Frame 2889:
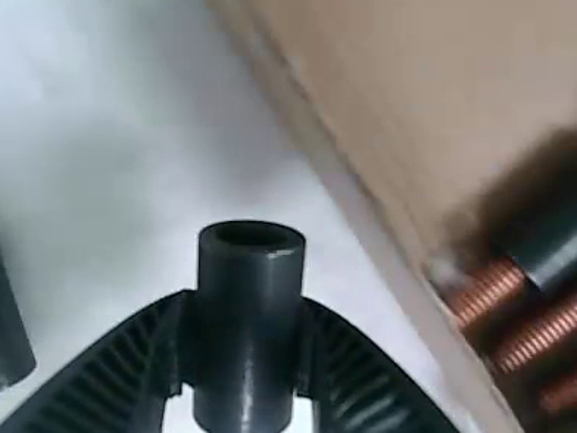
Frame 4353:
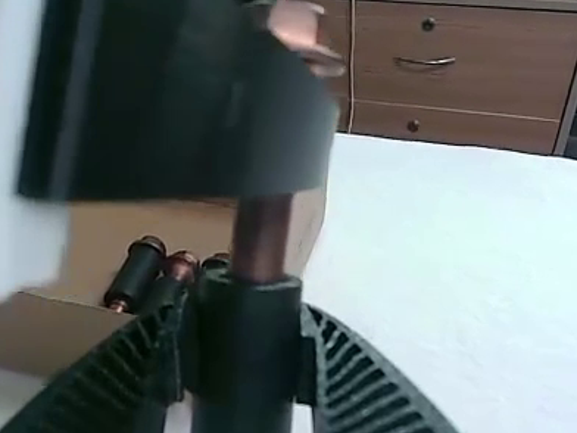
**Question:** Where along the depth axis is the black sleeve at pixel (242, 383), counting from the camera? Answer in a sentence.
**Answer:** Looking through the camera, the black sleeve at pixel (242, 383) is about 12.7 cm away.

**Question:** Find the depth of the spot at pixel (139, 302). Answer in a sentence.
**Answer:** In camera coordinates, the spot at pixel (139, 302) has a depth of 30.7 cm.

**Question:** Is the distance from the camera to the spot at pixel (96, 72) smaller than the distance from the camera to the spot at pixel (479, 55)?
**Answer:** Yes.

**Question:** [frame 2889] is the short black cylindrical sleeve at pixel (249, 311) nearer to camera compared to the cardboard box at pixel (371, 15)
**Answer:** Yes.

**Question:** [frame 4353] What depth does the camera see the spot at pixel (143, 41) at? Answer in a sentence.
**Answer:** The picture puts the spot at pixel (143, 41) at a depth of 6.8 cm.

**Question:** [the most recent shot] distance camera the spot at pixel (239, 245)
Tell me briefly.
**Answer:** The depth of the spot at pixel (239, 245) is 12.9 cm.

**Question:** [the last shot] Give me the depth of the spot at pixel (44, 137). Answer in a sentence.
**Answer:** The picture puts the spot at pixel (44, 137) at a depth of 6.2 cm.

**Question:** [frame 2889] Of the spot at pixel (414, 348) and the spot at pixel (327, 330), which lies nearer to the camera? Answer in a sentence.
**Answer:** Of the spot at pixel (414, 348) and the spot at pixel (327, 330), the camera is closer to the spot at pixel (327, 330).

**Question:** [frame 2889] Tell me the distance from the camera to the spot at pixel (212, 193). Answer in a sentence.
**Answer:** The camera sees the spot at pixel (212, 193) at a depth of 15.2 cm.

